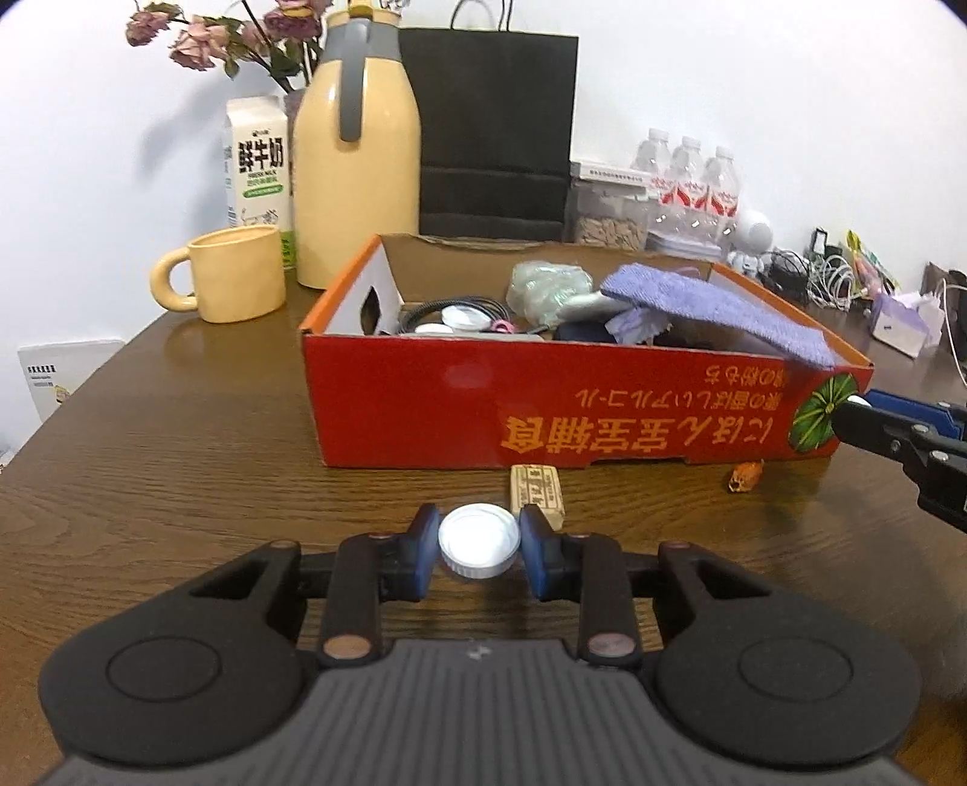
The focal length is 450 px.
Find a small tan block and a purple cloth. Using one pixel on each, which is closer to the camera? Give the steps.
Small tan block: pixel (536, 488), depth ≈ 19.4 cm
Purple cloth: pixel (720, 309), depth ≈ 22.4 cm
Depths: 19.4 < 22.4
Closer to the camera: small tan block
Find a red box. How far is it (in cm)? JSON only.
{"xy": [544, 399], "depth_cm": 19.6}
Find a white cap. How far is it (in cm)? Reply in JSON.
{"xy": [479, 549], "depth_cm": 13.0}
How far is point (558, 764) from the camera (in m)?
0.037
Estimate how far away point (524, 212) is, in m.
0.549
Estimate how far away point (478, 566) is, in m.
0.126
